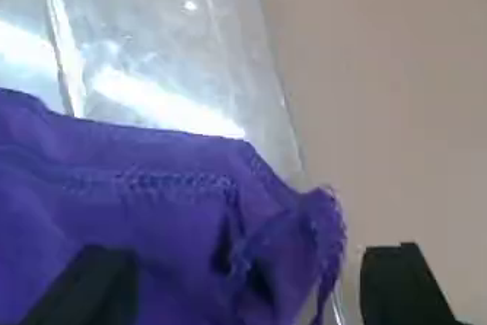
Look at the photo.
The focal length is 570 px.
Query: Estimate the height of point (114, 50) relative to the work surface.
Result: 14.1 cm.
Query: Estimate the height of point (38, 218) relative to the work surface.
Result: 13.2 cm.
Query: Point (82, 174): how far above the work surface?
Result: 14.3 cm.
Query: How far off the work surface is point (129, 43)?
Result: 14.1 cm.
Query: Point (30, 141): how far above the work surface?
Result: 12.9 cm.
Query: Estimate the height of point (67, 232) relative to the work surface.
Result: 13.5 cm.
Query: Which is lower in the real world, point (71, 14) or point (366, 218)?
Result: Point (366, 218).
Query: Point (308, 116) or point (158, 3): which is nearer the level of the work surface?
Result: Point (308, 116).
